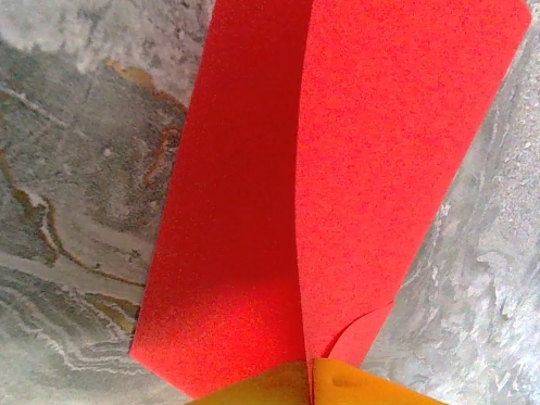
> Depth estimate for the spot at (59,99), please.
7 cm
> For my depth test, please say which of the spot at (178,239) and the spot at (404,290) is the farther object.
the spot at (404,290)
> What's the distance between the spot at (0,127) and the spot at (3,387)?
5 cm
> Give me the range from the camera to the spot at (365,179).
11 cm
